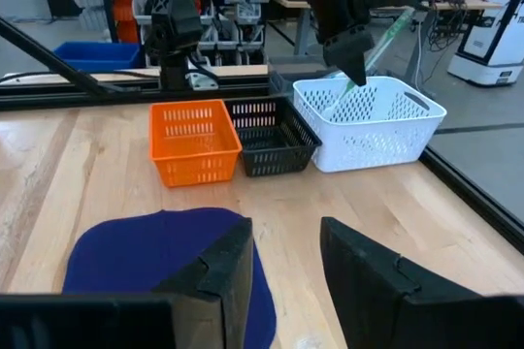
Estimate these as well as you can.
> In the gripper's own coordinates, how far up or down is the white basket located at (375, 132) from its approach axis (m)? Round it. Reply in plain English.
You'd move 0.04 m down.
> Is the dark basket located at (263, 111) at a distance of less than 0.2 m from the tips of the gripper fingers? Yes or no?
no
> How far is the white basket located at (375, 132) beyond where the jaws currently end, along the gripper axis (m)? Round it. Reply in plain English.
Estimated 0.31 m.
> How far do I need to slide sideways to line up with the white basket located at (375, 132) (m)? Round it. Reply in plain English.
Close to 0.15 m right.
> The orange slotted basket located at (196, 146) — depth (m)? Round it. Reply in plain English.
0.49 m, roughly.
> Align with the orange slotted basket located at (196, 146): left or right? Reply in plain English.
I'm going with left.
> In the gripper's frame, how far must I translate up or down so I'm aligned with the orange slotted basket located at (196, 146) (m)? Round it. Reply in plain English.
Move 0.07 m down.
